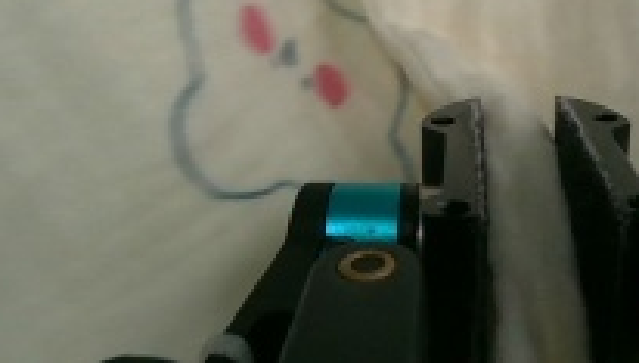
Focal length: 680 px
Input: Is pixel (131, 296) more in the foreground than pixel (327, 193)? Answer yes or no.
Output: No
Input: Quick one: pixel (141, 60) or pixel (535, 358), which is farther out from the camera?
Output: Pixel (141, 60) is further.
Input: Depth to pixel (494, 97), please.
Output: 0.106 meters or so.
Input: For the log: distance between pixel (156, 246) and pixel (535, 358)?
Output: Estimated: 0.065 meters.
Input: How far back from the lens is pixel (156, 246)?
Output: Roughly 0.120 meters from the viewpoint.
Input: Please compute the straight-line distance between pixel (131, 296) and pixel (494, 97).
Output: My estimate is 0.066 meters.
Input: Please tell me the depth of pixel (75, 175) as seen from the camera.
Output: That's 0.124 meters.
